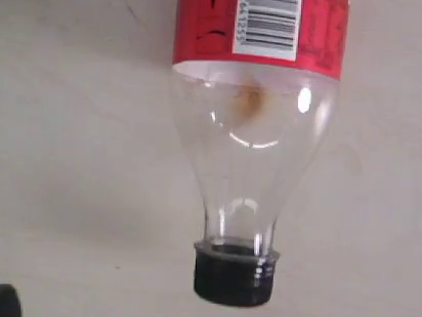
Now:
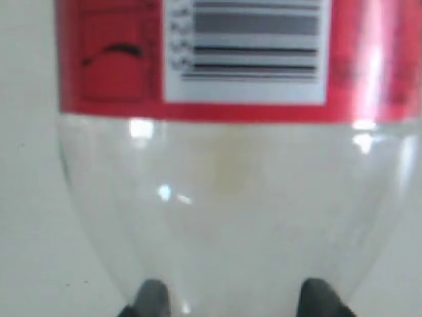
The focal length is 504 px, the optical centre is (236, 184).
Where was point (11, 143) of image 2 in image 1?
hidden
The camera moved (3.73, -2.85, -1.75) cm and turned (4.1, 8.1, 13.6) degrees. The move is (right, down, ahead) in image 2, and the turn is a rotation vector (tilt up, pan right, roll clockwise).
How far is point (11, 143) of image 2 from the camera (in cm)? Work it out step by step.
Match in image 1: hidden, so can't triangulate
Estimated depth ≈ 23.2 cm
